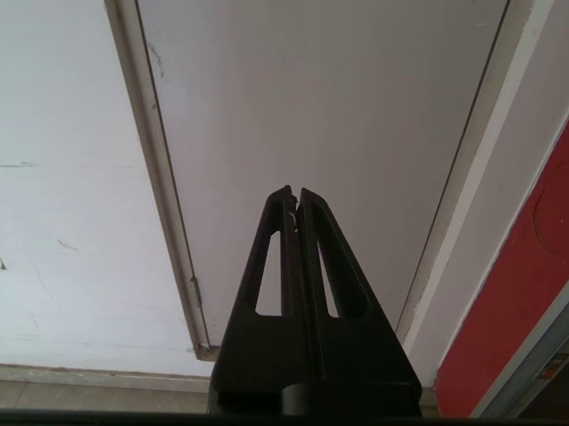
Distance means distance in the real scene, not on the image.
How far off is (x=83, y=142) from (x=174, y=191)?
184 millimetres

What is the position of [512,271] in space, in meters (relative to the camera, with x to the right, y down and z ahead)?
(0.412, 0.106, 0.719)

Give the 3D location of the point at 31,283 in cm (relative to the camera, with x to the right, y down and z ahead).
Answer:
(-61.1, 17.0, 87.8)

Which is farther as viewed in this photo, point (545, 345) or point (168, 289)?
point (168, 289)

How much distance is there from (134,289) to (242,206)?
355 mm

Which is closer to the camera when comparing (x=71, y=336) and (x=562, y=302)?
(x=562, y=302)

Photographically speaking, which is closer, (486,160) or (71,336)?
(486,160)

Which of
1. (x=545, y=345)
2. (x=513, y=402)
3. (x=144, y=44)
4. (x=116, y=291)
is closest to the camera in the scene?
(x=144, y=44)

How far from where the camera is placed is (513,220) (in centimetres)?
71.5

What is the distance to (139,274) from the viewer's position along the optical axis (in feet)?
2.772

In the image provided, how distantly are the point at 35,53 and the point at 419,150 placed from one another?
62.7 cm

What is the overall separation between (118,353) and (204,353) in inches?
9.74

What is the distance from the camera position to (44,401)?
1119mm

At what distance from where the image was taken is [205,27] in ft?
1.809

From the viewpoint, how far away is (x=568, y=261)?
0.581 meters

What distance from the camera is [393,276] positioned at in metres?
0.876

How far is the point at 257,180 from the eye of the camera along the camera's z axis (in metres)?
0.720

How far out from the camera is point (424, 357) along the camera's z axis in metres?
1.012

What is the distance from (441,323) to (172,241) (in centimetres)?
65.1

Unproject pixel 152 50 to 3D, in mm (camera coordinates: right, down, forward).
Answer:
(-202, -248, 571)

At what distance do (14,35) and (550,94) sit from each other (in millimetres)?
776

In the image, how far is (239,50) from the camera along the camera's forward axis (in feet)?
1.875

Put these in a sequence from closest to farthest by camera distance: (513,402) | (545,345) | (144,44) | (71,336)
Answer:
(144,44), (545,345), (513,402), (71,336)
